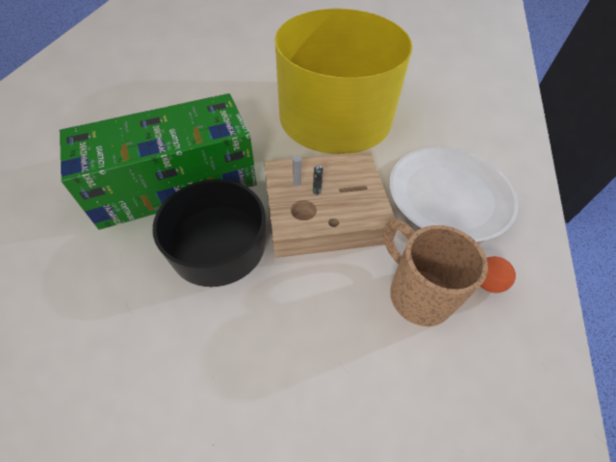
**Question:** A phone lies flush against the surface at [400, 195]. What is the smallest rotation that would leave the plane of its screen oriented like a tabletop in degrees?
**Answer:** 25 degrees

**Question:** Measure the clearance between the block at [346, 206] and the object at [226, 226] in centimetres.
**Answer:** 0.6 cm

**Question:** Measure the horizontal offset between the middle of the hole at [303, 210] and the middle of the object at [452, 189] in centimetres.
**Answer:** 20.3 cm

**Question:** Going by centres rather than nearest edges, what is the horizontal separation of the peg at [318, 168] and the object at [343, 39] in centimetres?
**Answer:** 19.8 cm

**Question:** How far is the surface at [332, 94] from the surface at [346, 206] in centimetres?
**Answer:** 14.3 cm

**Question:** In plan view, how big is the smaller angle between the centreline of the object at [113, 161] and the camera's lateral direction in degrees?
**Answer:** 23 degrees

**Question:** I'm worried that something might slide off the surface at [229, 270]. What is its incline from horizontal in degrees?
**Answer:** 86 degrees

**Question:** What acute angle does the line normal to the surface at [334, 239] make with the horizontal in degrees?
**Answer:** 1 degree

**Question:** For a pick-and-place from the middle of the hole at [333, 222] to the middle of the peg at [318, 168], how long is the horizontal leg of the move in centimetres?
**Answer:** 5.0 cm

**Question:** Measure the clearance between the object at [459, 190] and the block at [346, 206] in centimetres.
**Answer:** 1.7 cm

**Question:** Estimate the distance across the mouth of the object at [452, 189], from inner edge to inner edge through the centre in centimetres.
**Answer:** 15.6 cm

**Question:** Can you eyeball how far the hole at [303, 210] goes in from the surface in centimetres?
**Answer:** 2.5 cm

